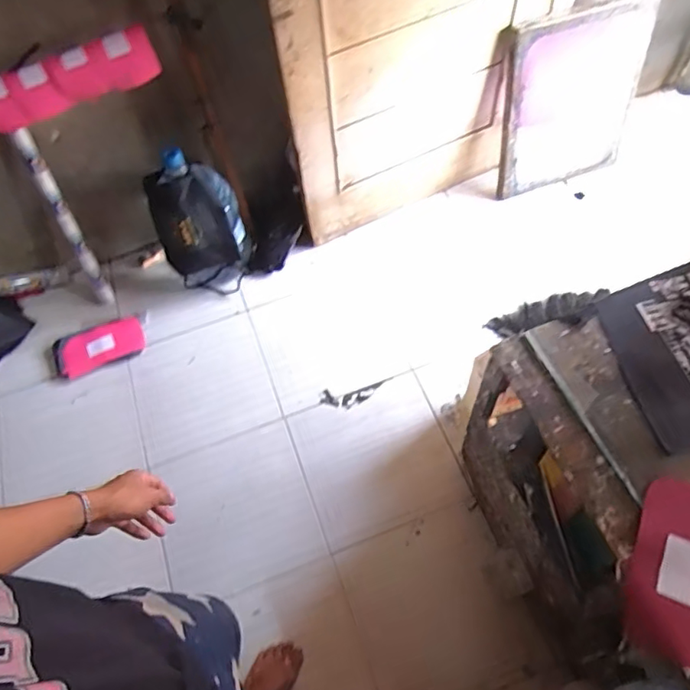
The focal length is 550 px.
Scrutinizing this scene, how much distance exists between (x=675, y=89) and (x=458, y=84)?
3.576 ft

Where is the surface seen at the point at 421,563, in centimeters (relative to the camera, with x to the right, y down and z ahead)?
(19.0, 54.0, 134.9)

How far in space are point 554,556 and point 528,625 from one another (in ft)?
0.881

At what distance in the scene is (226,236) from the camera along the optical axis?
1.601m

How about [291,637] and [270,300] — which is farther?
[270,300]

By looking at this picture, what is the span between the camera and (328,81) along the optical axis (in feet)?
4.476

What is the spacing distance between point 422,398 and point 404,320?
29.6 centimetres

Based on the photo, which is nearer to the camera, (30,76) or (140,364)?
(30,76)

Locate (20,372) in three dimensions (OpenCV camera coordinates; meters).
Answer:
(-1.002, 0.084, 1.684)

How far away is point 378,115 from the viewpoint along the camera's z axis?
153.9cm

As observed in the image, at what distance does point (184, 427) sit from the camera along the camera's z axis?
1.567m

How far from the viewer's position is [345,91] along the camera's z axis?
141.0cm

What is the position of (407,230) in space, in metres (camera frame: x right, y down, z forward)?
(0.219, -0.401, 1.914)

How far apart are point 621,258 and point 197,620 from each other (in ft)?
5.971

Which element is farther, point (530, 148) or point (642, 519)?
point (530, 148)

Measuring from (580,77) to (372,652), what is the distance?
65.48 inches

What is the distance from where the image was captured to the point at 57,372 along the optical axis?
1673mm

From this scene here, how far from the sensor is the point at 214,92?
1.434 m

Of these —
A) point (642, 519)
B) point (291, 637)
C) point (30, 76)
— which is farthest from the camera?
point (291, 637)

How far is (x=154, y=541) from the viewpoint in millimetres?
1351

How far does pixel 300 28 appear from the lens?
1211 millimetres

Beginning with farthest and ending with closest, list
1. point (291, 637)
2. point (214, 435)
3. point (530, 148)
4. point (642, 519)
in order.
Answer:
1. point (530, 148)
2. point (214, 435)
3. point (291, 637)
4. point (642, 519)

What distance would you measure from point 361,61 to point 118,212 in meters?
0.806
